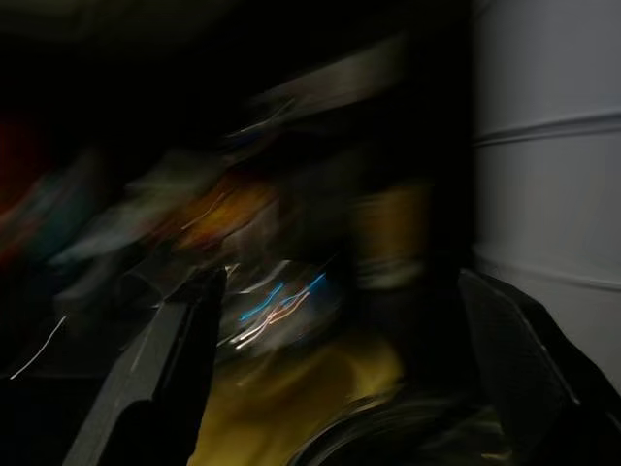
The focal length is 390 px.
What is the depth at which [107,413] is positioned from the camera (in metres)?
0.064

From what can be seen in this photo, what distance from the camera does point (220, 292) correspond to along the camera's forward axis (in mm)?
97

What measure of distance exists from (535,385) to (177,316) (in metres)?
0.071

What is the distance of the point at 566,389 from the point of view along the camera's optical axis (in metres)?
0.067

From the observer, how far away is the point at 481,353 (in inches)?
3.87

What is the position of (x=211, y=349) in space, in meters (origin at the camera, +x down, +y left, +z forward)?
(0.029, 0.023, 0.090)

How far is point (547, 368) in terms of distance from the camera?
0.235 feet

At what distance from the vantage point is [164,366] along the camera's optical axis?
70mm

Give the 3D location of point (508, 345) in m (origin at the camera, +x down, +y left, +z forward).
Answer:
(0.026, -0.042, 0.085)

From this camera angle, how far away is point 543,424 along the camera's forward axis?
72 millimetres

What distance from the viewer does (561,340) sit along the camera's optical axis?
0.077 meters

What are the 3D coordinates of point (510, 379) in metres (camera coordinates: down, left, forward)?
(0.033, -0.042, 0.084)

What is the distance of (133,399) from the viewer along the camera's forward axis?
6.5cm
